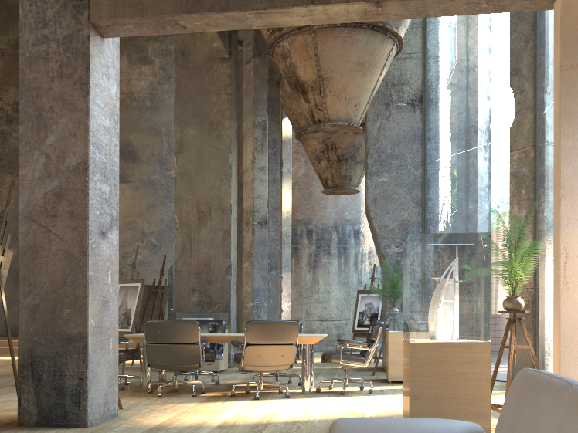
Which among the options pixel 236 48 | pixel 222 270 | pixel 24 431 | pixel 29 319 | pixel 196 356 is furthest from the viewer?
pixel 236 48

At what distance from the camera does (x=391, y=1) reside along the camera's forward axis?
5526 millimetres

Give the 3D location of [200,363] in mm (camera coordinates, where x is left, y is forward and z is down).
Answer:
(1002, 7528, 1656)

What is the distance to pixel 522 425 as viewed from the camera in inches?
80.7

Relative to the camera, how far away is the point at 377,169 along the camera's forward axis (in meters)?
11.9

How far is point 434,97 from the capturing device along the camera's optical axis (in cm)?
2610

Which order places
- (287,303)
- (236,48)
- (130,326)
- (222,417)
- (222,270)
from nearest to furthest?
(222,417), (130,326), (222,270), (236,48), (287,303)

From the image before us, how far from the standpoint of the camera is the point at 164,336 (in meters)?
7.41

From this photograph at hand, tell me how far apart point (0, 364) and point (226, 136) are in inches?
242

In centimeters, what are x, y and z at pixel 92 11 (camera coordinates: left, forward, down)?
(161, 576, -166)

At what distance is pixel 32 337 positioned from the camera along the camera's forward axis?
5.42 meters

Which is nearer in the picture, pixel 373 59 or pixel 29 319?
pixel 29 319

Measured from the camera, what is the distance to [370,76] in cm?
1000

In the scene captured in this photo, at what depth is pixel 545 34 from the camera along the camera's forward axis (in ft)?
72.2

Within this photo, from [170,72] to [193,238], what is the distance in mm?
9250

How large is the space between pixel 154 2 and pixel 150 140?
14.5 metres

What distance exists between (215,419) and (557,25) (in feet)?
13.7

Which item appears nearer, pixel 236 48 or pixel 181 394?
pixel 181 394

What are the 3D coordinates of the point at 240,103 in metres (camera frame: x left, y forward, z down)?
(1.46, 20.93, -3.34)

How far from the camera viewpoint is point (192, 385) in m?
7.50

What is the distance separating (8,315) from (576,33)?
1839 centimetres

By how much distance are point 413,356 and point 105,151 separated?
10.3ft
